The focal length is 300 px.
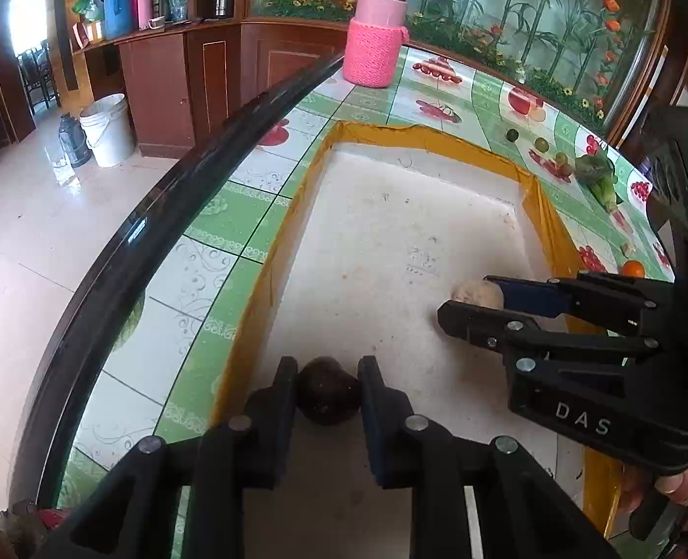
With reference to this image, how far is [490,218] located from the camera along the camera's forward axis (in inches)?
9.22

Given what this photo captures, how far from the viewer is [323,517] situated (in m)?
0.098

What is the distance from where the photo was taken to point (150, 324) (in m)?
0.132

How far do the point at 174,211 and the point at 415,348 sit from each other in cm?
16.9

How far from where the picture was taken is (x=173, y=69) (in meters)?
0.920

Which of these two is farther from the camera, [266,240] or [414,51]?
[414,51]

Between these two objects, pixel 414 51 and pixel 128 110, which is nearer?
pixel 414 51

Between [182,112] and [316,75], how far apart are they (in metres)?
1.153

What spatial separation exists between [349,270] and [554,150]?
1.708 feet

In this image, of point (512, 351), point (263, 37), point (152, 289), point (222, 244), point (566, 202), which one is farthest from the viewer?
point (263, 37)

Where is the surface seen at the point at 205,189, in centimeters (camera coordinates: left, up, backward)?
(9.7, 6.5, -18.9)

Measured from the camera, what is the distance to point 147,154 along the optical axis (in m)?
1.328

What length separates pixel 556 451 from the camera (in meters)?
0.125

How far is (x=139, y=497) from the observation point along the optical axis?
1.60 inches

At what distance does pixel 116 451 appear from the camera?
0.093m

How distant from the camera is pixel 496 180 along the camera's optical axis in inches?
9.22

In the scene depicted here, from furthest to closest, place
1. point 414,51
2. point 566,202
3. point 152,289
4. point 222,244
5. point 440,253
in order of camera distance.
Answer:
1. point 414,51
2. point 566,202
3. point 440,253
4. point 222,244
5. point 152,289

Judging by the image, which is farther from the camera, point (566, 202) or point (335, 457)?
point (566, 202)

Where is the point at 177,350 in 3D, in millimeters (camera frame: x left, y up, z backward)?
(82, -35, -130)

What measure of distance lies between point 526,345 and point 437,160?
7.44 inches

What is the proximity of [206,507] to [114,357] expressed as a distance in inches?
4.61

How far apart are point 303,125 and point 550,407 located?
0.292 meters

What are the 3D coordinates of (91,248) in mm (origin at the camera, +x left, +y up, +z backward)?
(1088, 146, -957)
